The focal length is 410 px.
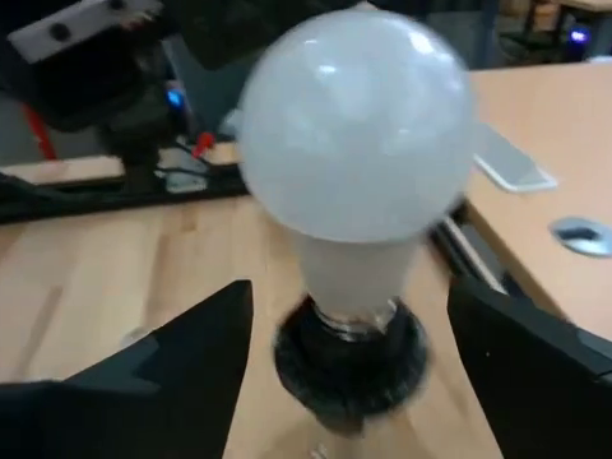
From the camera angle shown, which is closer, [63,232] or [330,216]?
[330,216]

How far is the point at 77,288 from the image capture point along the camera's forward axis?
0.47m

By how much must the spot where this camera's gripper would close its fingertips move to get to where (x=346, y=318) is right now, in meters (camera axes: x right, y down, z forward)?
(-0.004, 0.008, 0.011)

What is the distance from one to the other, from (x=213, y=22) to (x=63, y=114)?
0.07 m

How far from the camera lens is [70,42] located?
14.3cm

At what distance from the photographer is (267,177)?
8.9 centimetres

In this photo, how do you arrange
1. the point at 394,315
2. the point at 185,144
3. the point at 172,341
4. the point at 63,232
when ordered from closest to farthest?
the point at 172,341
the point at 394,315
the point at 63,232
the point at 185,144

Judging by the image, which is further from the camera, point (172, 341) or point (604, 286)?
point (604, 286)

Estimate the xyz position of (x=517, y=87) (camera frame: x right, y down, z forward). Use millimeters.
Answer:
(475, -320, 902)

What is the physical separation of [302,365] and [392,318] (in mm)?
32

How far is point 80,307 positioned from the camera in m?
0.44

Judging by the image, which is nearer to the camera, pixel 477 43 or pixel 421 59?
pixel 421 59

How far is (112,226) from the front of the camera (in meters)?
0.56

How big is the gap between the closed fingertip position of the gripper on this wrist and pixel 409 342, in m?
0.04

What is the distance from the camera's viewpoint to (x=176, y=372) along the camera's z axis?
0.203ft

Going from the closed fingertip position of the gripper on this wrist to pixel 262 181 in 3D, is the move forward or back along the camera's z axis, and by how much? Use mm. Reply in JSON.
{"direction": "back", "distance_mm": 19}

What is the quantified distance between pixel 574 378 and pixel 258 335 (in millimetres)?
356

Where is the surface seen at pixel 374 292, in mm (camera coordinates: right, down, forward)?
(18, 16, 107)

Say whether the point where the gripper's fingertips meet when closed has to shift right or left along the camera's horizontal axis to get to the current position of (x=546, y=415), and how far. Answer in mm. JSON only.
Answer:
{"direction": "right", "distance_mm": 26}

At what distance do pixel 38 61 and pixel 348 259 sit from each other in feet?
0.43

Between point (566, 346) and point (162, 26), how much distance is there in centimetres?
16.0

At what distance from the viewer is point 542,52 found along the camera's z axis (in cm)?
303.1

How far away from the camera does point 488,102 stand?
83.2cm

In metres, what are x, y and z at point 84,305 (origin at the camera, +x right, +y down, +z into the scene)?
(-0.232, 0.080, 0.444)

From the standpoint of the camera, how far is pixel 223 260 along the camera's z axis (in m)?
0.49

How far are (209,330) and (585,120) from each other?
0.89 meters

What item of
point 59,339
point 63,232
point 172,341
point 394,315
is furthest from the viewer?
point 63,232
